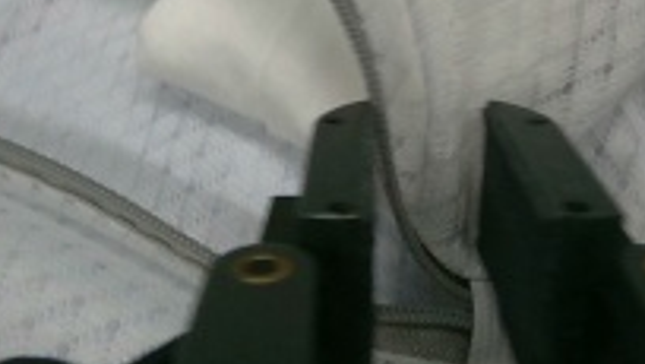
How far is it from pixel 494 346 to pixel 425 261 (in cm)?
1.5

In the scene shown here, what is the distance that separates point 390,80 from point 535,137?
0.021 metres

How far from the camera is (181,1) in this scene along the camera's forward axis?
4.92 inches

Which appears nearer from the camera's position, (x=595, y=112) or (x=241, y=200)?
(x=595, y=112)

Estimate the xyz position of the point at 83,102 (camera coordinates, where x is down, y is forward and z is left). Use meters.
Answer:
(-0.017, 0.149, 0.050)

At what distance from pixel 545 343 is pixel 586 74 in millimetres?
43

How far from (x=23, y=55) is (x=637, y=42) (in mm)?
131

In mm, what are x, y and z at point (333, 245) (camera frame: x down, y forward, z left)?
(7, 75, -1)

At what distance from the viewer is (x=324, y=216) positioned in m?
0.074

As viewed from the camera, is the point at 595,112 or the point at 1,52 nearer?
the point at 595,112

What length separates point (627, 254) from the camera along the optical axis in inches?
2.68

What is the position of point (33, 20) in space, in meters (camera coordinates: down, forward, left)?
(-0.038, 0.163, 0.068)

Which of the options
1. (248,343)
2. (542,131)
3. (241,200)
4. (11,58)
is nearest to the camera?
(248,343)

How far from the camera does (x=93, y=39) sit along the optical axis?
0.156 metres

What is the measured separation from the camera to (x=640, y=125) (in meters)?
0.126

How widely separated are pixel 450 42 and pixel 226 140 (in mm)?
57

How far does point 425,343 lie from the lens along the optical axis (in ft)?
0.326

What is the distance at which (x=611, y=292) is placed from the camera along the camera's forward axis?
0.228 feet

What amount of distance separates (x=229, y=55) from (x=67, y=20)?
2.40 inches

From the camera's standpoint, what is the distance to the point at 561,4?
0.095 m

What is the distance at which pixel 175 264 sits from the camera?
128 mm

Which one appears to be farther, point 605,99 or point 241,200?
point 241,200

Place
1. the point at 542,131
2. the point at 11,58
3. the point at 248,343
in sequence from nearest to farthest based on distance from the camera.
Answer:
the point at 248,343
the point at 542,131
the point at 11,58
